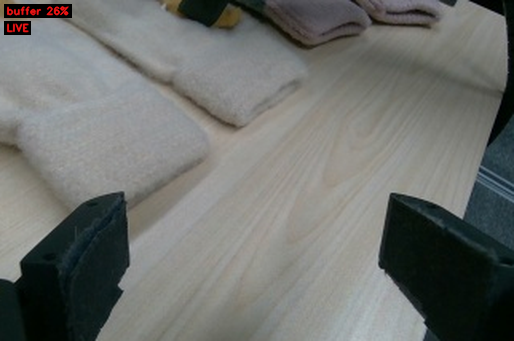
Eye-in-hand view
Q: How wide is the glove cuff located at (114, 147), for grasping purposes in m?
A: 0.077m
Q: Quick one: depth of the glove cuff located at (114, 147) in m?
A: 0.160m
